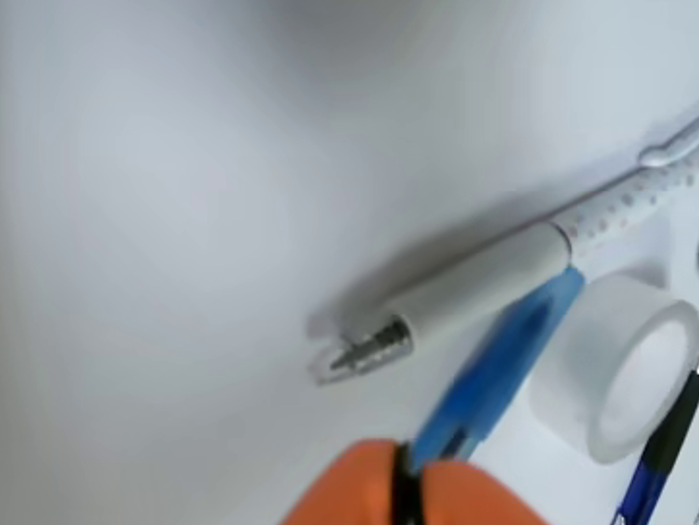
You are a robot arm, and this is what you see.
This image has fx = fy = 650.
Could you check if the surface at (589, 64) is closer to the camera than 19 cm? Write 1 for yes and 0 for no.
1
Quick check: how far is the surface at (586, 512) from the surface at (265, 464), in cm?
Just about 14 cm.
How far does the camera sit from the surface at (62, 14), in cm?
Around 7 cm.
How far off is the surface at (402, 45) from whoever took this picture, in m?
Somewhere near 0.10 m.
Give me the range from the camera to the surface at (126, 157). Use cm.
About 8 cm from the camera.
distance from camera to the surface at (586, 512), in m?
I'd estimate 0.20 m.
